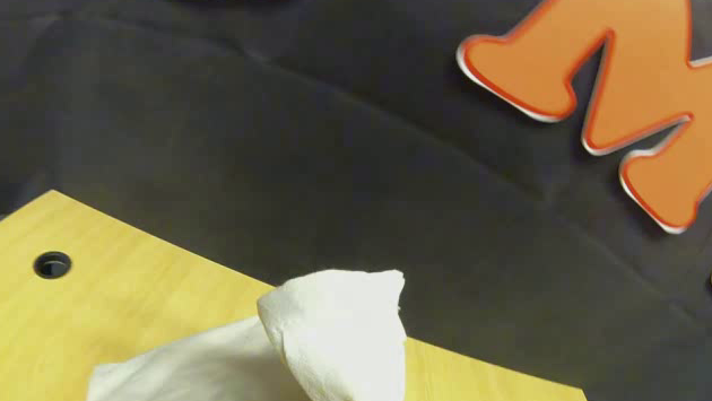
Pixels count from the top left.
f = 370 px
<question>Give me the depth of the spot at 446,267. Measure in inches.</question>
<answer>17.5 in</answer>
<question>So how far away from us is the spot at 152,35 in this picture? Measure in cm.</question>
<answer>33.0 cm</answer>
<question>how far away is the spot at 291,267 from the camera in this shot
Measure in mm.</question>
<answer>489 mm</answer>
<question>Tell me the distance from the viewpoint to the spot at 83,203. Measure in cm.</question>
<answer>49.8 cm</answer>
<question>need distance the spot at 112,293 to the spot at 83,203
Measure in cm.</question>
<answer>24.6 cm</answer>
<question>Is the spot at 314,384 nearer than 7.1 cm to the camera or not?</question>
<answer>no</answer>
